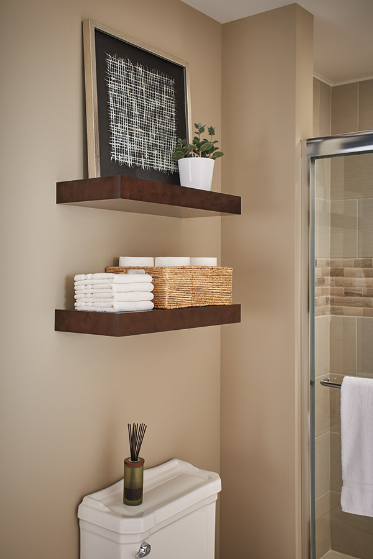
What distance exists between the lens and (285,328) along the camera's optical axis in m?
2.19

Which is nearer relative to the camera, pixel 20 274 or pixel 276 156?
pixel 20 274

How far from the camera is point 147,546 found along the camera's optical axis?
160 centimetres

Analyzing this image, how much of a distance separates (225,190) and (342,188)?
0.53 metres

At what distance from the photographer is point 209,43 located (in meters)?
2.33

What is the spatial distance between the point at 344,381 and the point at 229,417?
576 mm

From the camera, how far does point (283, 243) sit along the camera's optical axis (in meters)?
2.20

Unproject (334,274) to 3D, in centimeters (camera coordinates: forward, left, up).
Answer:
(208, -57, 2)

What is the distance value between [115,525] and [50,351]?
0.54 m

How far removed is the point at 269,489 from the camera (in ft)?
7.34

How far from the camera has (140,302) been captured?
1.63m

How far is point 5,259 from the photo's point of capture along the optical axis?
59.4 inches

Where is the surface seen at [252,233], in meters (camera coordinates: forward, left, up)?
(2.31, -0.28, 0.19)

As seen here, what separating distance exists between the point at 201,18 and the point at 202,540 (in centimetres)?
202

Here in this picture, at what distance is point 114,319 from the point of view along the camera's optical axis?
1.52 m

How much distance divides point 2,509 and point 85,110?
1211 millimetres

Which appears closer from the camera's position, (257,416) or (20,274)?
(20,274)

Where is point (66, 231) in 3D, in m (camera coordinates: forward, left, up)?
(1.69, 0.37, 0.15)

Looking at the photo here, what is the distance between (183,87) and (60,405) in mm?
1268

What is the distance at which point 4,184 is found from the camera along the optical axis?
150 centimetres

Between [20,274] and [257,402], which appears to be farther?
[257,402]
